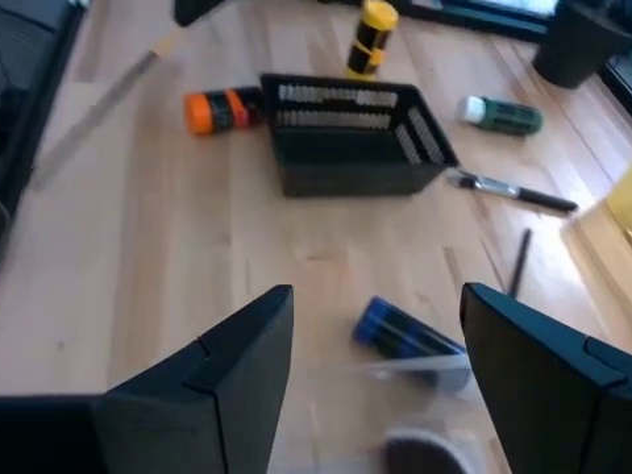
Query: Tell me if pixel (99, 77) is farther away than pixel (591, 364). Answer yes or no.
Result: yes
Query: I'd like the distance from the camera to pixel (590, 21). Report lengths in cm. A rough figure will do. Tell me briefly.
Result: Seen from the camera, pixel (590, 21) lies at a depth of 52 centimeters.
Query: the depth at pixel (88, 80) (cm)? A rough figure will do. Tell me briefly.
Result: Pixel (88, 80) has a depth from the camera of 39 centimeters.
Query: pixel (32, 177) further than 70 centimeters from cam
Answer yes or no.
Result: no
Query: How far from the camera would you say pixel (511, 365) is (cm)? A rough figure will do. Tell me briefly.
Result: The camera is separated from pixel (511, 365) by 8 centimeters.
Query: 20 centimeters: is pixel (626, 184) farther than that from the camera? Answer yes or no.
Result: yes
